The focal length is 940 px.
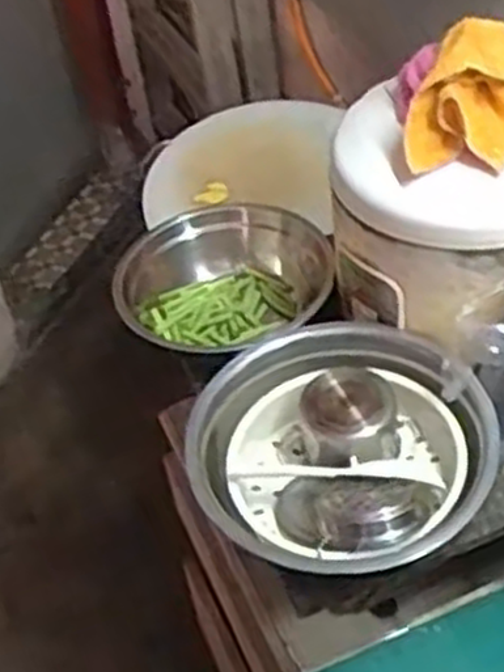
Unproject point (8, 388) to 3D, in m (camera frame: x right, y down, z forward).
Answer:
(-0.519, 0.113, 2.051)

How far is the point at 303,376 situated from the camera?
0.911m

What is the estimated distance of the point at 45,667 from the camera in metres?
1.688

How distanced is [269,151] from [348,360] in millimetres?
549

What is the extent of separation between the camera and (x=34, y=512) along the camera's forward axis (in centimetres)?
191.2

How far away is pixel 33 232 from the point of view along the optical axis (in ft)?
8.222

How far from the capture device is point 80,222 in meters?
2.305

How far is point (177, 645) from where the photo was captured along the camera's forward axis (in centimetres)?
165.0

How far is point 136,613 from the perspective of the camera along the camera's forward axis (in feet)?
5.674

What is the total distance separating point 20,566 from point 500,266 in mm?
1326

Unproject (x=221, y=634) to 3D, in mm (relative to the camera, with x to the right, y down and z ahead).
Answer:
(-39, 401, 1265)

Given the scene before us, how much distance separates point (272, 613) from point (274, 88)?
110.0cm

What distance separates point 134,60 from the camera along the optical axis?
2341 mm

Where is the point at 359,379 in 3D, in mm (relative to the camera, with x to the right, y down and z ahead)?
(98, 39, 851)

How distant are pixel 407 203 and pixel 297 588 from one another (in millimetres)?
348

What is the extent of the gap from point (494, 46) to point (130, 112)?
1.626 metres

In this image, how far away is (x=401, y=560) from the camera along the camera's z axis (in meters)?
0.727
